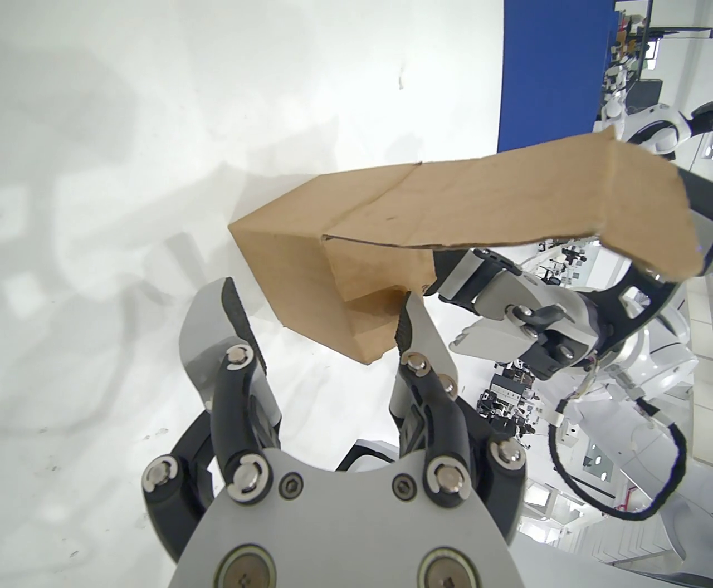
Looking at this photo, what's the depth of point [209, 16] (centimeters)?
It's about 11.3cm away.
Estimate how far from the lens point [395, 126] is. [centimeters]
About 23.8cm from the camera.
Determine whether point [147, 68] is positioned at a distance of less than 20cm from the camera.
yes
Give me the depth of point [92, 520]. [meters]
Depth: 0.133m.
